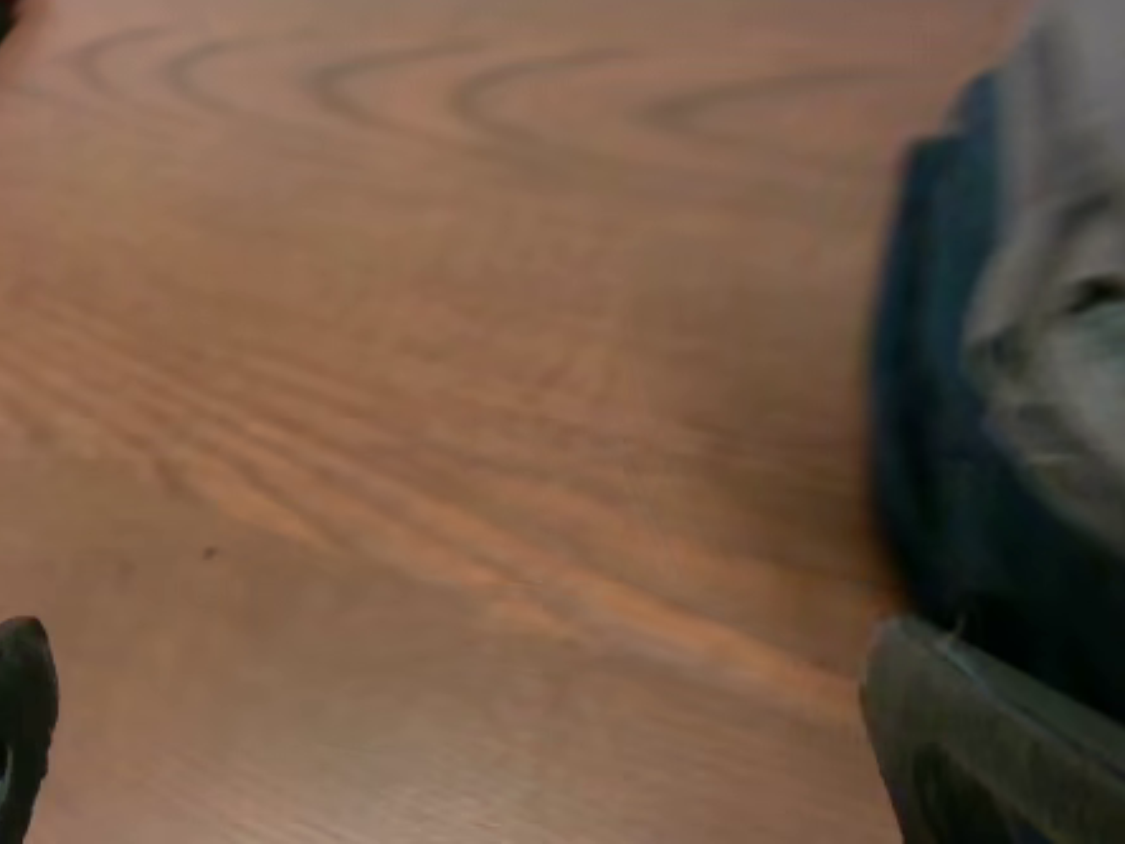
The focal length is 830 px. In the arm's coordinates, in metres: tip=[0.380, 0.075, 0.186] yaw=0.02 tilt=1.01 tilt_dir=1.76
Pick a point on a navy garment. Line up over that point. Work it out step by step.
Navy garment: at (1022, 586)
Going straight down, the gripper lands at: (620, 815)
Error right in the picture ≈ 0.116 m
Error up in the picture ≈ 0.050 m
Picture right, in the arm's axes = (cos(yaw), sin(yaw)) = (cos(0.02), sin(0.02)) = (1.000, 0.020)
Picture up, in the arm's axes = (-sin(yaw), cos(yaw)) = (-0.020, 1.000)
Move = error right · picture right + error up · picture up = 0.116 · (1.000, 0.020) + 0.050 · (-0.020, 1.000) = (0.115, 0.052) m
Target = tip + move = (0.380, 0.075) + (0.115, 0.052) = (0.495, 0.127) m
Distance to move = √(0.115² + 0.052²) = 0.126 m
Lined up before moving (within 0.02 m)? 0.126 ≥ 0.02, so no
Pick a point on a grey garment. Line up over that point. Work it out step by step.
Grey garment: at (1123, 302)
Going straight down, the gripper lands at: (620, 815)
Error right in the picture ≈ 0.127 m
Error up in the picture ≈ 0.086 m
Picture right, in the arm's axes = (cos(yaw), sin(yaw)) = (cos(0.02), sin(0.02)) = (1.000, 0.020)
Picture up, in the arm's axes = (-sin(yaw), cos(yaw)) = (-0.020, 1.000)
Move = error right · picture right + error up · picture up = 0.127 · (1.000, 0.020) + 0.086 · (-0.020, 1.000) = (0.125, 0.089) m
Target = tip + move = (0.380, 0.075) + (0.125, 0.089) = (0.505, 0.164) m
Distance to move = √(0.125² + 0.089²) = 0.153 m
Lined up before moving (within 0.02 m)? 0.153 ≥ 0.02, so no
